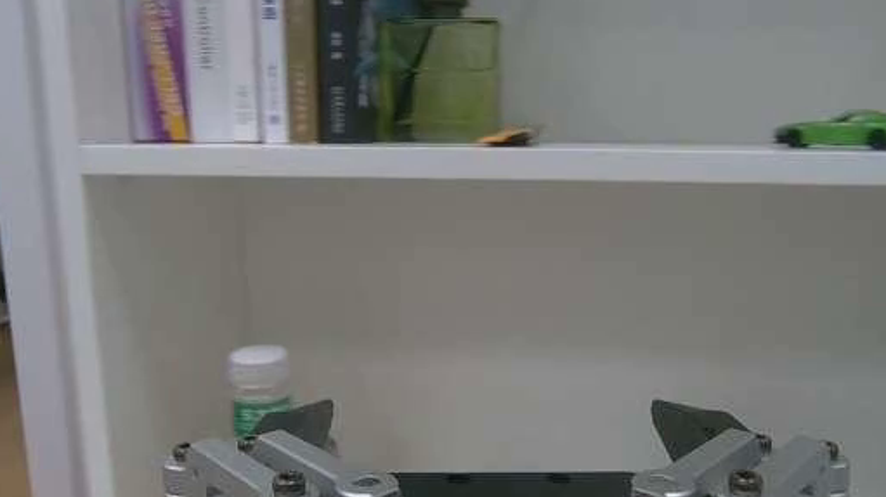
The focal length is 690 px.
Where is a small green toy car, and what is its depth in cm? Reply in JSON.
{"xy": [878, 130], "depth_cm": 42.0}
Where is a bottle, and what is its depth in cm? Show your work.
Position in the image: (257, 367)
Opposite edges: (232, 393), (289, 387)
Apparent size = √((289 − 232)² + (393 − 387)²) = 57 px
True size ≈ 3.7 cm
Distance from the camera = focal length × true size / apparent size = 690 × 3.7 / 57 = 44.8 cm
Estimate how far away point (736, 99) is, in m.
0.602
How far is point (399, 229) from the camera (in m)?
0.653
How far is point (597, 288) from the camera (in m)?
0.646
